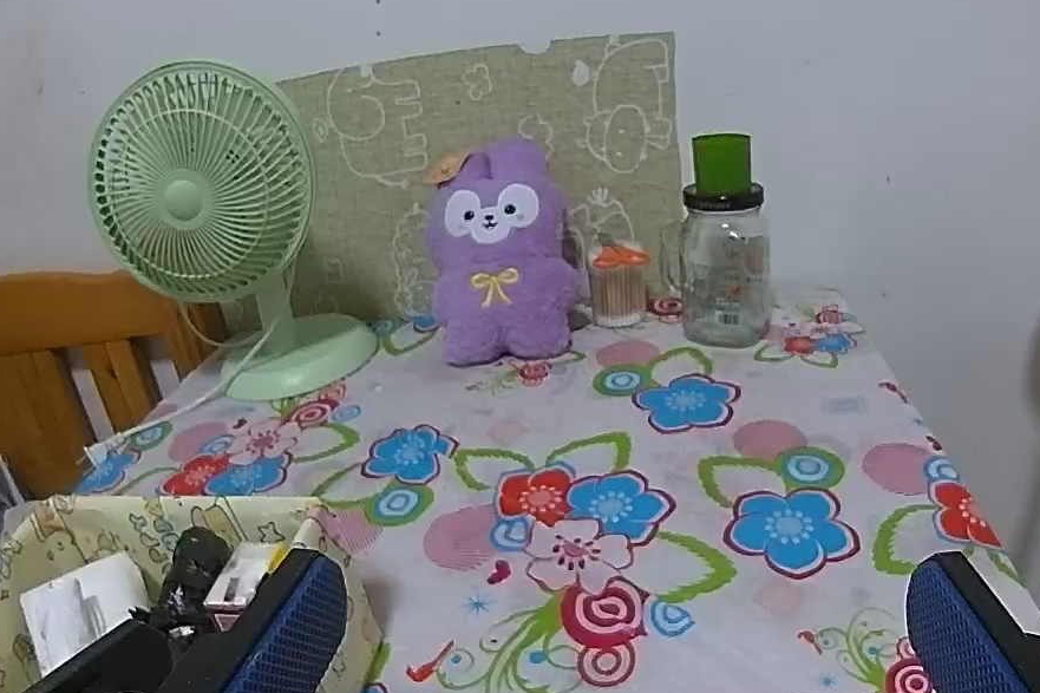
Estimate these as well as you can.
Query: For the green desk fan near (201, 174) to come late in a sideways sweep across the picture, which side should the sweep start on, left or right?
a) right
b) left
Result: a
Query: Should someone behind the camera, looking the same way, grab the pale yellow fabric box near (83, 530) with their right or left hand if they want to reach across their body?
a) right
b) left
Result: a
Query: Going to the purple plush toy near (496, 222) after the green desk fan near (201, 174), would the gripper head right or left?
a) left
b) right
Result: b
